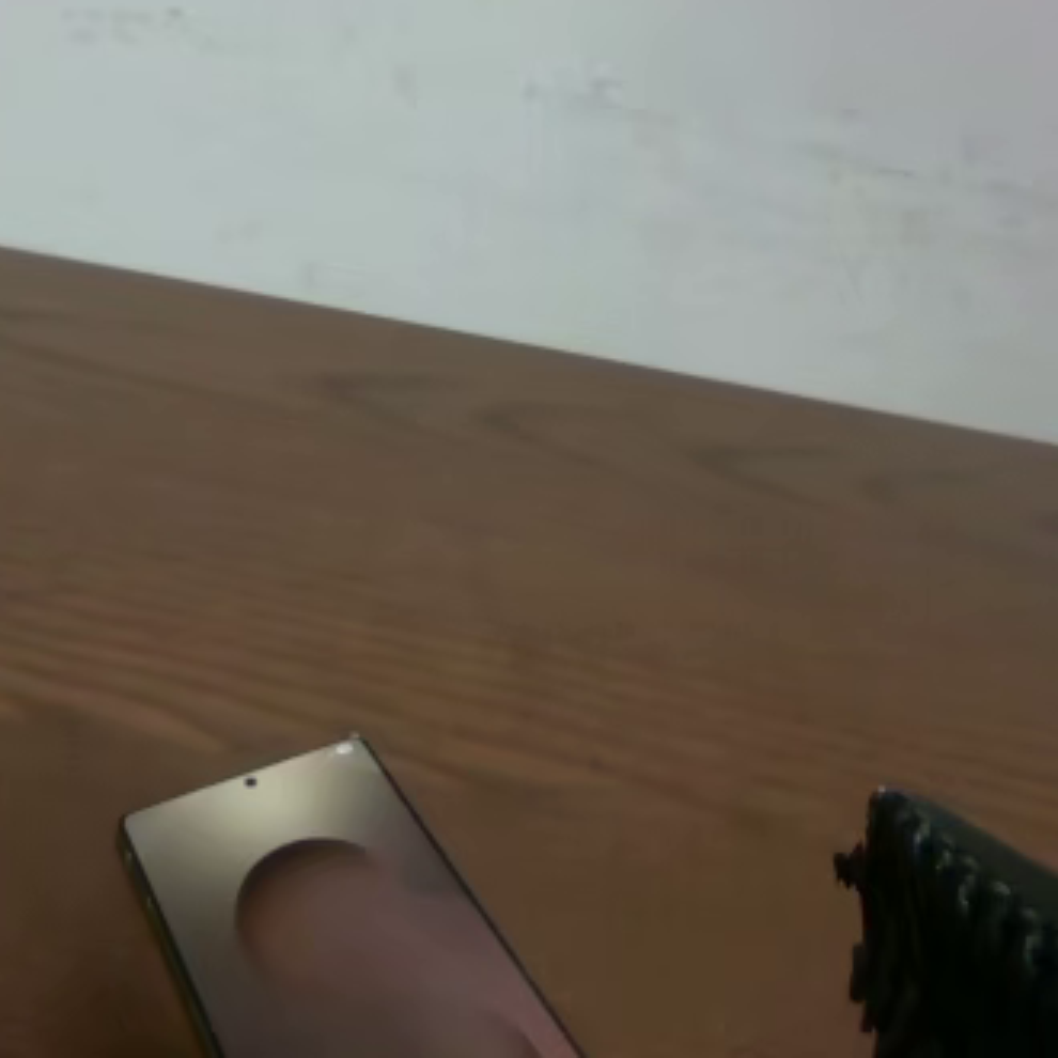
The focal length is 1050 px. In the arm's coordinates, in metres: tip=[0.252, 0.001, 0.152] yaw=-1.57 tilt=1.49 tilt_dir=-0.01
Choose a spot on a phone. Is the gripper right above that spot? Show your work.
Phone: at (335, 947)
Spot straight below the gripper: below the image
Gap right in the image ≈ 0.008 m
Gap up in the image ≈ 0.099 m
Image right, in the arm's axes = (cos(yaw), sin(yaw)) = (cos(-1.57), sin(-1.57)) = (0.001, -1.000)
Image up, in the arm's axes = (-sin(yaw), cos(yaw)) = (1.000, 0.001)
Move = gap right * image right + gap up * image up = 0.008 * (0.001, -1.000) + 0.099 * (1.000, 0.001) = (0.099, -0.008) m
Goal = tip + move = (0.252, 0.001) + (0.099, -0.008) = (0.351, -0.007) m
Length of the move = sqrt(0.099^2 + (-0.008)^2) = 0.099 m
Lined up (within 0.02 m)? 0.099 >= 0.02, so no
